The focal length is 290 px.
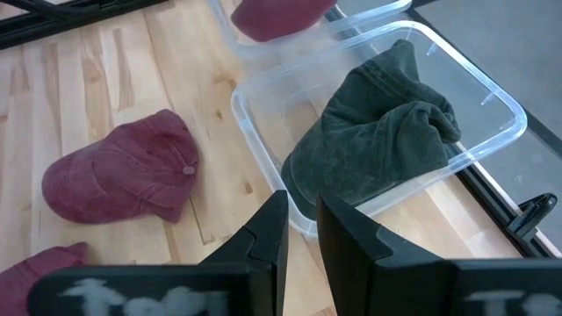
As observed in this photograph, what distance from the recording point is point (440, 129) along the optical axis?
0.26 meters

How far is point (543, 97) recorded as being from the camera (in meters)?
1.53

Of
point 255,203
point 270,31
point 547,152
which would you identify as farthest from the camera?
point 547,152

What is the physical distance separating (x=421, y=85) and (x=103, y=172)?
1.292 feet

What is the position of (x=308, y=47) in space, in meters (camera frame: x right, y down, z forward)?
(0.036, -0.136, 0.354)

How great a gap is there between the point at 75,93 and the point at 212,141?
29.5cm

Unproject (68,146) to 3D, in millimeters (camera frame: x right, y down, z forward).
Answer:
(-349, -19, 469)

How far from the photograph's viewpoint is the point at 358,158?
278 millimetres

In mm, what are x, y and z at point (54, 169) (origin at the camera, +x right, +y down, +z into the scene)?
(-317, 17, 401)

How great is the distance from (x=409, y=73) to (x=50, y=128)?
0.56 metres

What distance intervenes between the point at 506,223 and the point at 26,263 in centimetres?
57.5

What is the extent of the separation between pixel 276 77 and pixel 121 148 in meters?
0.24

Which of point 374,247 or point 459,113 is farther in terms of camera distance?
point 459,113

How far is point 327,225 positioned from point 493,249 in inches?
14.92

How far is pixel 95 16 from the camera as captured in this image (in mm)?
611

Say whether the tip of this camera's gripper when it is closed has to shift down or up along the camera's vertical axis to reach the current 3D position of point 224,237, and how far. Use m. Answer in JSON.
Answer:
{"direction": "down", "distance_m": 0.088}

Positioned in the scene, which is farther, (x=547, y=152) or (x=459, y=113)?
(x=547, y=152)

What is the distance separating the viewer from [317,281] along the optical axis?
0.35 metres

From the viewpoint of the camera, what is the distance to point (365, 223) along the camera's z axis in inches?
3.05

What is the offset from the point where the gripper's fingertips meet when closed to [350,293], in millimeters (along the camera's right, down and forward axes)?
(8, 16, -37)

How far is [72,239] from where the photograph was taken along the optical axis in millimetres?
392

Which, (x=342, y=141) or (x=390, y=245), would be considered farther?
(x=342, y=141)

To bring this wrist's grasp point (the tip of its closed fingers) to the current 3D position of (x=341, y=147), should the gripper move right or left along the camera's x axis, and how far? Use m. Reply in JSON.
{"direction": "right", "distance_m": 0.053}

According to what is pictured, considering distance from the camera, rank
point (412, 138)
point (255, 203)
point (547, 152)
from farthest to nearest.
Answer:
point (547, 152), point (255, 203), point (412, 138)

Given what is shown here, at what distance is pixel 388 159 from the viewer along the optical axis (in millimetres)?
256

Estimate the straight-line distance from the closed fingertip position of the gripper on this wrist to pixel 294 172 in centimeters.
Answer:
26.7

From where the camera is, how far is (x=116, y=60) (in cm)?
56.2
